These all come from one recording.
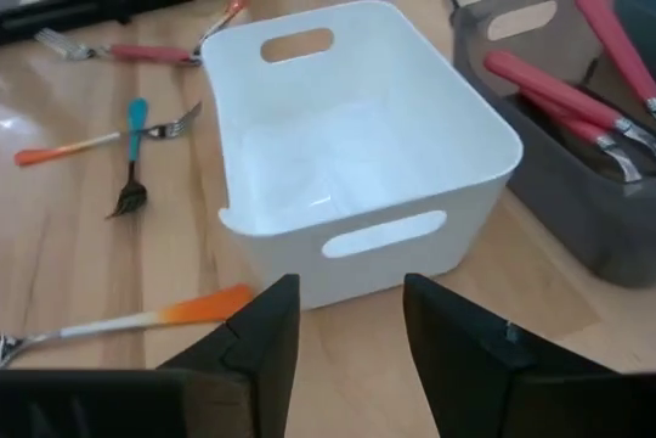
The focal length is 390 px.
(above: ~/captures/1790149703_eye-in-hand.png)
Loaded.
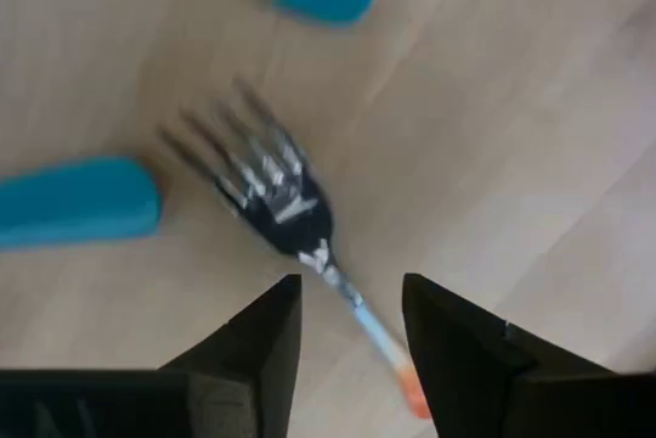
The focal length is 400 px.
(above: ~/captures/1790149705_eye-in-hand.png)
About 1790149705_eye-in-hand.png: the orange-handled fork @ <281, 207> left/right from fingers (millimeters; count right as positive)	-18
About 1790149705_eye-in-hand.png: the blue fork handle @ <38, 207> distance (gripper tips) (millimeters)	76
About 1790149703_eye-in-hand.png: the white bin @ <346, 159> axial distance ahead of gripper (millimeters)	193
